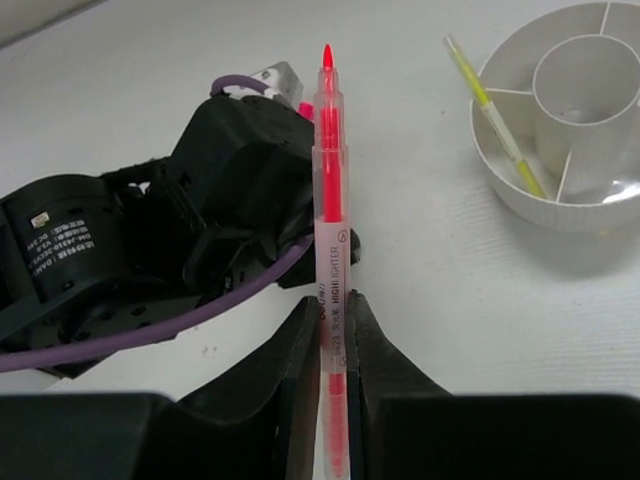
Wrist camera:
Estimate depth: the round white tub located at [598, 208]. (in cm) Roughly is fine. Number only. Answer: 30
When you look at this photo, can you tell me which of the two, the thin red pen located at [329, 202] or the pale yellow stick located at [499, 121], is positioned farther away from the camera that took it? Answer: pale yellow stick
In this picture, how far from the camera is the spot at [448, 109] in cm? Roughly is fine. Number only. Answer: 45
